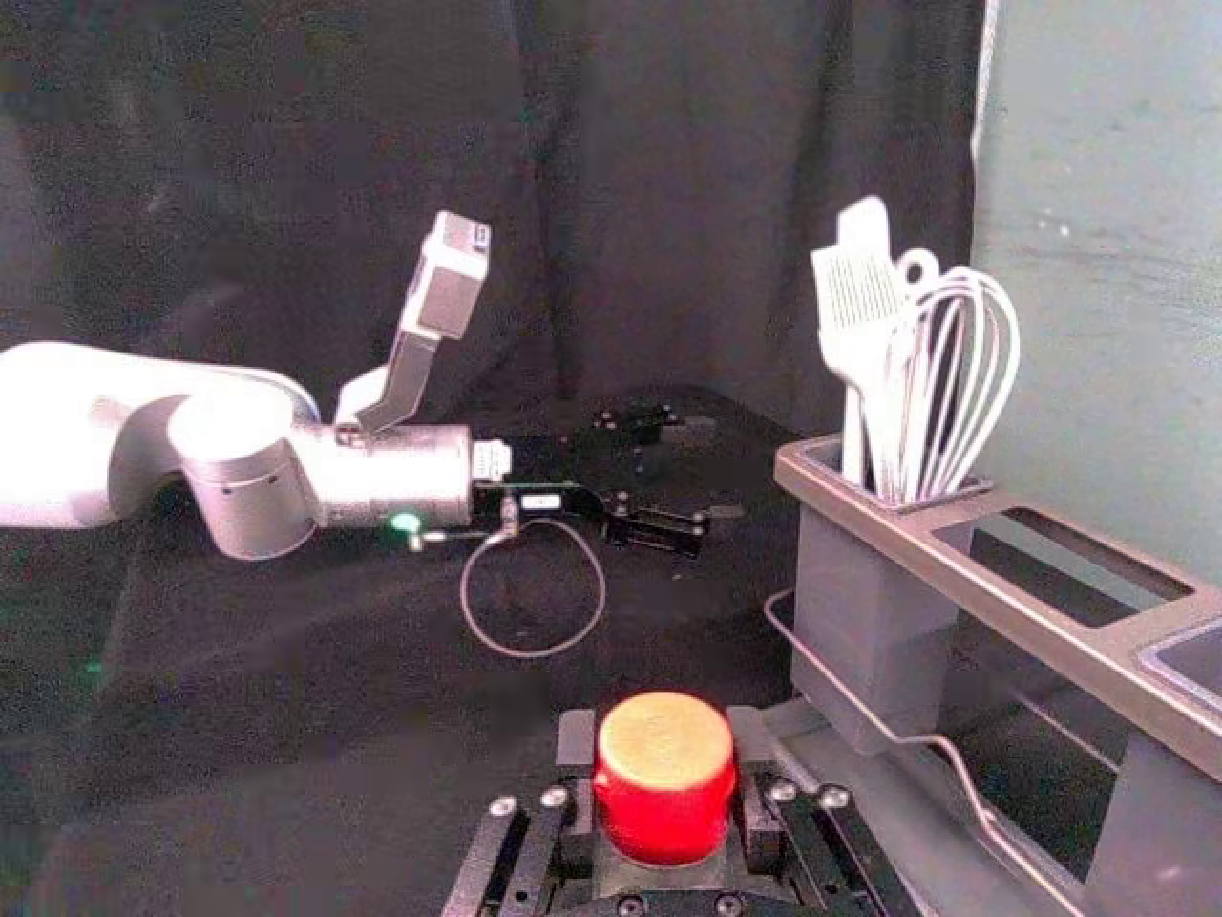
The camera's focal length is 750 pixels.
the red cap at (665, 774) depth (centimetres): 13.1
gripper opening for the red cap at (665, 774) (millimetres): 26
